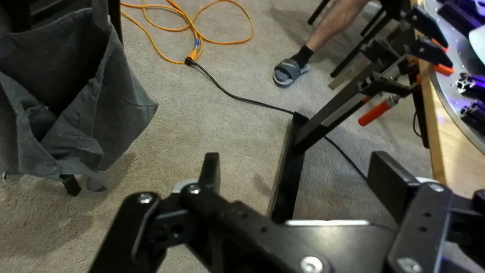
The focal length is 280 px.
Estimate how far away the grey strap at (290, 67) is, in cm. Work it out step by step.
Actual size ≈ 11.3 cm
Endpoints: (281, 62), (300, 73)
Size in the image = √((300 − 281)² + (73 − 62)²) = 22 px
Distance = focal length × actual size / size in the image = 280 × 11.3 / 22 = 143.8 cm
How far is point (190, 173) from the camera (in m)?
1.015
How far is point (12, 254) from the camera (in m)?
0.745
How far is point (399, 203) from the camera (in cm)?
13.1
